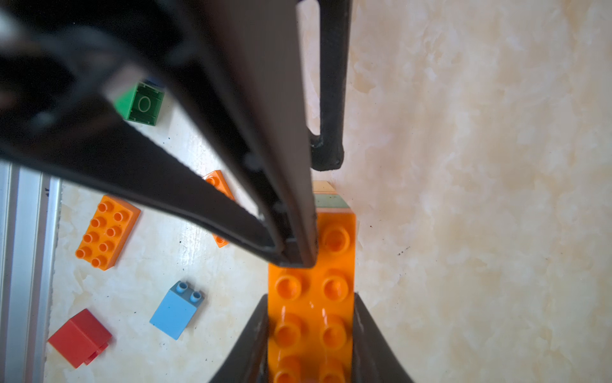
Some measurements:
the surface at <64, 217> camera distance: 21.4 centimeters.
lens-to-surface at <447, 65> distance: 20.4 centimeters.
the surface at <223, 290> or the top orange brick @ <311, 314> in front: The top orange brick @ <311, 314>.
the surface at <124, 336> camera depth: 22.8 centimeters.
